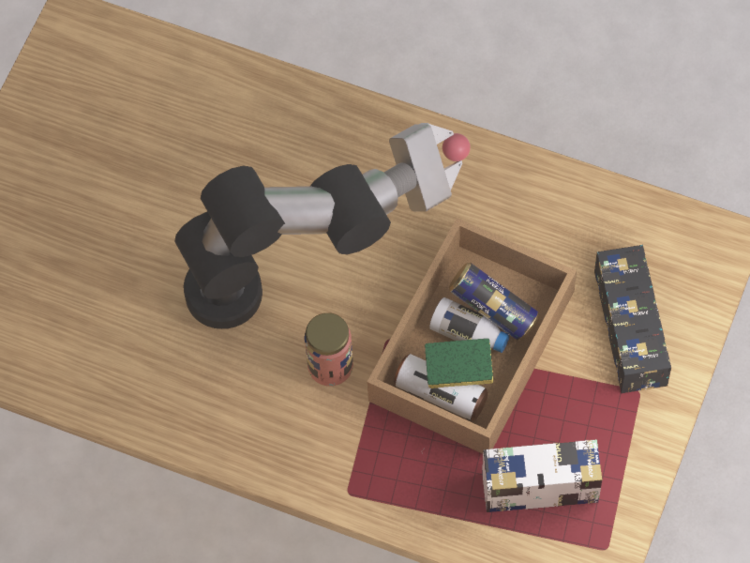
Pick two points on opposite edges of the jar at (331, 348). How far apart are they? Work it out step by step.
Physical size: about 6.7 cm
Edge pixels: (305, 351), (351, 347)
Size in pixels = sqrt((351 - 305)^2 + (351 - 347)^2) = 46 px
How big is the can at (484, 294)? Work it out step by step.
Physical size: about 13.6 cm
Edge pixels: (457, 274), (530, 328)
Size in pixels = sqrt((530 - 457)^2 + (328 - 274)^2) = 91 px
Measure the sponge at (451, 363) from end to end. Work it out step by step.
Physical size: about 9.4 cm
Edge pixels: (427, 366), (490, 360)
Size in pixels = sqrt((490 - 427)^2 + (366 - 360)^2) = 63 px
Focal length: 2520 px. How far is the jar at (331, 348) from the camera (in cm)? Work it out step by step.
Distance = focal length * physical size / size in pixels = 2520 * 6.7 / 46 = 367.0 cm
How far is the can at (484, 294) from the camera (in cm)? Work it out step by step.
Distance = focal length * physical size / size in pixels = 2520 * 13.6 / 91 = 376.6 cm
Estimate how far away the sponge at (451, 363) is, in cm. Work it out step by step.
Distance = focal length * physical size / size in pixels = 2520 * 9.4 / 63 = 376.0 cm
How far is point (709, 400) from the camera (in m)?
4.54
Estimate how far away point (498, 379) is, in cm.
378.6
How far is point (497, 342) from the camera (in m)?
3.77
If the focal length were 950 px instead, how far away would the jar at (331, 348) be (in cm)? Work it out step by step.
Distance = focal length * physical size / size in pixels = 950 * 6.7 / 46 = 138.4 cm
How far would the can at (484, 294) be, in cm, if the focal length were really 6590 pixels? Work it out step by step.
Distance = focal length * physical size / size in pixels = 6590 * 13.6 / 91 = 984.9 cm
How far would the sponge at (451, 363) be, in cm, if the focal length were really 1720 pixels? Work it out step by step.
Distance = focal length * physical size / size in pixels = 1720 * 9.4 / 63 = 256.6 cm
